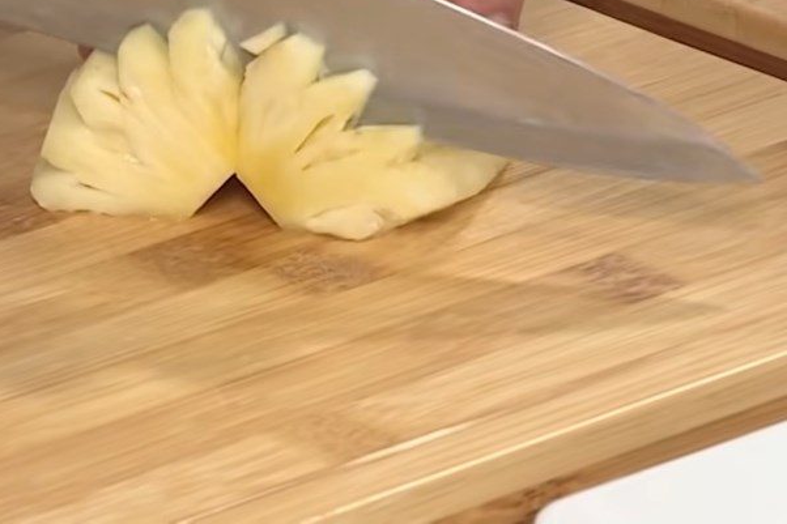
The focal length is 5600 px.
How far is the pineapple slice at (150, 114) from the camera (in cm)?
102.7
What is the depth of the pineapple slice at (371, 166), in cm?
102.0
